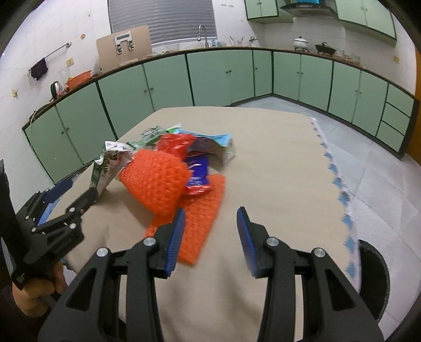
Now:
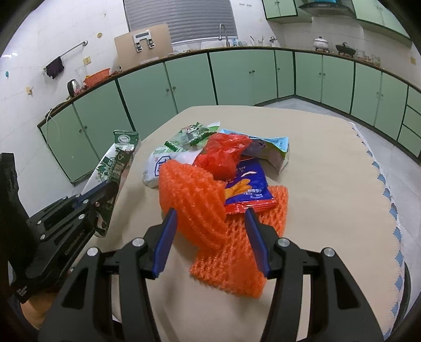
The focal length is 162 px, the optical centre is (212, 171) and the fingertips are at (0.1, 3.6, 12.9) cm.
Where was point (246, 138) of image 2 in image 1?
[191, 136]
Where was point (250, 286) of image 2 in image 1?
[185, 254]
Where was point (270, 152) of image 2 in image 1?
[215, 147]
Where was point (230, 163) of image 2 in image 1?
[176, 157]
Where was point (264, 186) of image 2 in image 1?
[204, 174]
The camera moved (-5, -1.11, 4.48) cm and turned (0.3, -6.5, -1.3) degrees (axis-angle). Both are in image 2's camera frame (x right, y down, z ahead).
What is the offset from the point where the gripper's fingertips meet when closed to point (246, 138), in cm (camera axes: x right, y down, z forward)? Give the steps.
Match in image 1: (191, 136)
Lens distortion: small
Without the rotation = (191, 136) rotated by (-0.3, 6.5, 1.3) degrees = (210, 137)
Shift in x = 210 - 246 = -36 px
Pixels from centre = 210 - 212 = -2 px
Depth = (focal length · move right - pixels from centre · move ahead) / shift = (162 · (-5) - (-2) · 4.48) / (-36) = (-810 - (-8.96)) / (-36) = -801.04 / (-36) = 22.3 cm
Right of the camera ≈ 4.8 cm
Down from the camera ≈ -4.7 cm
Offset = (right, down, depth) - fingertips = (4.8, -4.7, 22.3) - (0.1, 3.6, 12.9) = (4.7, -8.3, 9.4) cm
Would closing now pinch that exact spot? no
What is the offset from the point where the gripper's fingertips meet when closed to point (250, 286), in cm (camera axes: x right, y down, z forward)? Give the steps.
Match in image 1: (185, 254)
Lens distortion: too large to triangulate
Estimated depth ≈ 11.0 cm
Right of the camera ≈ 3.3 cm
Down from the camera ≈ 9.9 cm
Offset = (right, down, depth) - fingertips = (3.3, 9.9, 11.0) - (0.1, 3.6, 12.9) = (3.2, 6.3, -1.9) cm
Would closing now pinch that exact spot? no
